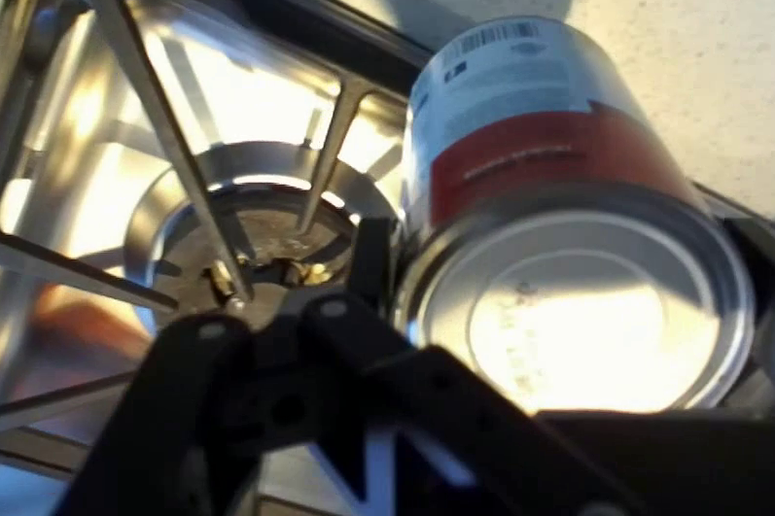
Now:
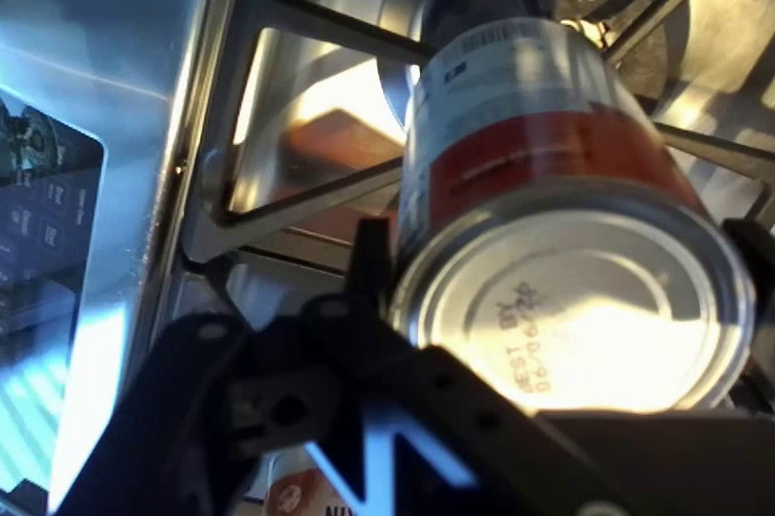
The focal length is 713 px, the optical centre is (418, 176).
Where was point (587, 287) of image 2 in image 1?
moved
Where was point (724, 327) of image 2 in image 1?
moved
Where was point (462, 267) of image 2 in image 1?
moved
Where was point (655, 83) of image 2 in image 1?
hidden
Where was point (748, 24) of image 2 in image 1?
hidden
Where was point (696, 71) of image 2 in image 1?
hidden
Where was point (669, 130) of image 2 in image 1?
hidden
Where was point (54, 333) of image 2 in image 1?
out of view
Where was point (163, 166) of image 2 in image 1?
out of view
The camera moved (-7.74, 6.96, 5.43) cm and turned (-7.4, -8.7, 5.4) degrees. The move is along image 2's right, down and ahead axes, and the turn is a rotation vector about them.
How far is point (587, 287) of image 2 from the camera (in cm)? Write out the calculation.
Match in image 1: it moved, so can't triangulate
Estimated depth ≈ 13.8 cm
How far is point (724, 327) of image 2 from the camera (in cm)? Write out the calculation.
Match in image 1: it moved, so can't triangulate
Estimated depth ≈ 14.1 cm
